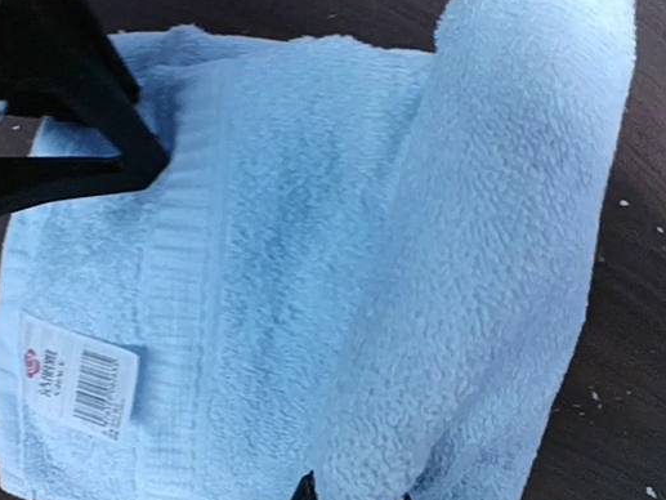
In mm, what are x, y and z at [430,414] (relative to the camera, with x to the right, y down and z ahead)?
(19, 32, 79)

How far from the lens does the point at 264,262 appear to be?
128mm

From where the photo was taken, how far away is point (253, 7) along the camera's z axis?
15.5 cm

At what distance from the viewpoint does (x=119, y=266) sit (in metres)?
0.126

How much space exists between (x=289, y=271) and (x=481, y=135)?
0.067 m

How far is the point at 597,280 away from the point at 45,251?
197 mm

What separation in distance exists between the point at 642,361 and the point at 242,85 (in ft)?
0.585

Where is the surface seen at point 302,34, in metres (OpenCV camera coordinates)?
(-0.012, -0.083, 0.154)

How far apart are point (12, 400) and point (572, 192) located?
0.185 m

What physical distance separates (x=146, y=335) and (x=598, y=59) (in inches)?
5.89

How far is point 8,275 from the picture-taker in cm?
12.7

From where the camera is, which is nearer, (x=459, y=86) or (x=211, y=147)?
(x=459, y=86)

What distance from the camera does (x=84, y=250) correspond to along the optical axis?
12.7 cm

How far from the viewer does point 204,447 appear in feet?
0.404

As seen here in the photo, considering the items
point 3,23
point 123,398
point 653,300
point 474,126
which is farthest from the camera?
point 653,300

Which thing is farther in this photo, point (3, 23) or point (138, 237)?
point (138, 237)

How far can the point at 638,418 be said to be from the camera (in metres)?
0.136

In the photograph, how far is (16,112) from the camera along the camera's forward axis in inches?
4.60

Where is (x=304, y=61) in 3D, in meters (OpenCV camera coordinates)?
(-0.009, -0.060, 0.131)

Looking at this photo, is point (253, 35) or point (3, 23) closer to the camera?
point (3, 23)

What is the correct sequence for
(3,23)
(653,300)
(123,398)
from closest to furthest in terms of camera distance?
(3,23) < (123,398) < (653,300)

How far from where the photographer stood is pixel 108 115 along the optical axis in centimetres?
9.6

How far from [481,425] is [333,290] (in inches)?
2.24
